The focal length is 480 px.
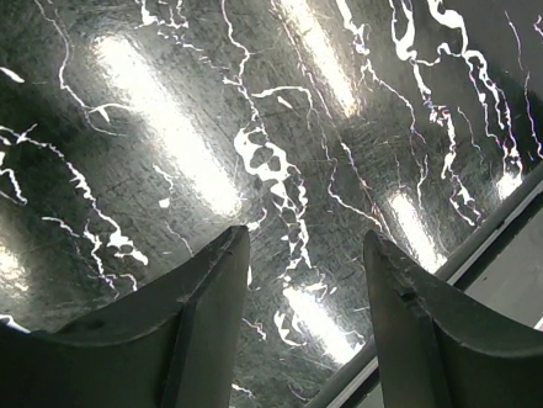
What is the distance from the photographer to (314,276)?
33.4 centimetres

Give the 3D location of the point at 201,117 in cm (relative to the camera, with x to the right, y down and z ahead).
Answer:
(-3.8, -4.8, 26.6)

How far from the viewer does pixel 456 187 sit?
37.6 cm

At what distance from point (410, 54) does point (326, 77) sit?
0.228 ft

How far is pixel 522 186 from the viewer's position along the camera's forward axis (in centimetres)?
41.9

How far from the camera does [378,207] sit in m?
0.344

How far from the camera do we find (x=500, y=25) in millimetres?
350

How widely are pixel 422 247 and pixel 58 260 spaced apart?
0.260 metres

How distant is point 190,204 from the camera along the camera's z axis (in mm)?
278

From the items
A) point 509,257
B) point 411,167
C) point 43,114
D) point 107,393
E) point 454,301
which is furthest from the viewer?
point 509,257

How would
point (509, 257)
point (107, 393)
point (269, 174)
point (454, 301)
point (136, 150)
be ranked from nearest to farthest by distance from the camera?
point (107, 393) < point (454, 301) < point (136, 150) < point (269, 174) < point (509, 257)

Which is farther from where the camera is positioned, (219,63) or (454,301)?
(219,63)

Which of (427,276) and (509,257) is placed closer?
(427,276)

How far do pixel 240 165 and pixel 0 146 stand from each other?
12.1cm

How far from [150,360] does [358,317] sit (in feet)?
1.043

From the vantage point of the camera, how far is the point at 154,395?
0.068m

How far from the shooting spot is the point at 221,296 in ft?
0.367

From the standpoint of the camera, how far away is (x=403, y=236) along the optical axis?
0.364 meters

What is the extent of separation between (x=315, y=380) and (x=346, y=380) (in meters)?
0.031

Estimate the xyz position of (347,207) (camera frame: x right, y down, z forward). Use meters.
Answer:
(0.053, 0.002, 0.331)

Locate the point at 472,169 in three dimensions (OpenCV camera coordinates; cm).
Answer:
(16.4, -2.8, 38.0)

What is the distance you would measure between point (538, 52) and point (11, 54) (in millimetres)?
381

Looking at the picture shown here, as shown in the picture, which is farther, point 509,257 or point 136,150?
point 509,257
